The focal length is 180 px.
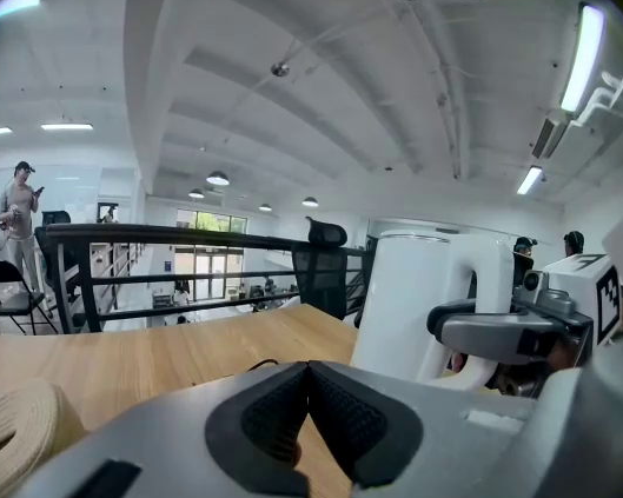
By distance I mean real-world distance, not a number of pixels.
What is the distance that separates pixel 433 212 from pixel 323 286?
15.783ft

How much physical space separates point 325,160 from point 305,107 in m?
2.131

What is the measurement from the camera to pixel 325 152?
4.719 m

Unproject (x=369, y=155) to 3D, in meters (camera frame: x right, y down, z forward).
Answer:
(1.569, -2.582, 4.578)

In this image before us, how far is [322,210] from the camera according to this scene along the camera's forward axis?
20.477 ft

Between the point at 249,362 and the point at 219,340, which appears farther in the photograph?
the point at 219,340

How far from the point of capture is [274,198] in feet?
22.434

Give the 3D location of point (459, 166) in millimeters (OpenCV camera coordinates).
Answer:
(3376, -1983, 3285)

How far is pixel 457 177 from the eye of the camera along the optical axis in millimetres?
3743

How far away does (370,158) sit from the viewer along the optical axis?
469.0 centimetres

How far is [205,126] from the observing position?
3392mm

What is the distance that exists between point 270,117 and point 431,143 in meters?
3.457

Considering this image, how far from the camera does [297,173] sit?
19.342ft

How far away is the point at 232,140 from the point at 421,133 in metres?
4.334

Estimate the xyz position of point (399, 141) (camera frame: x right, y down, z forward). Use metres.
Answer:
(1.894, -2.364, 3.413)

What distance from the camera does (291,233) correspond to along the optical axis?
265.13 inches

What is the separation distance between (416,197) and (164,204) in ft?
26.638

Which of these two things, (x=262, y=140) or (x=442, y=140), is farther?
(x=262, y=140)

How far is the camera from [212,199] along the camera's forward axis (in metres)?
5.964

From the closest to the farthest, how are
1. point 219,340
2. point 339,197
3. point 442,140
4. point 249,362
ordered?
point 249,362
point 219,340
point 442,140
point 339,197

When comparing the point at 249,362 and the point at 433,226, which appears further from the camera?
the point at 433,226

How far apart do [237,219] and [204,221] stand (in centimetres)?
122.3

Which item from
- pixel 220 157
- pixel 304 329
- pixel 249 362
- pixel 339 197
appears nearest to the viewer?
pixel 249 362
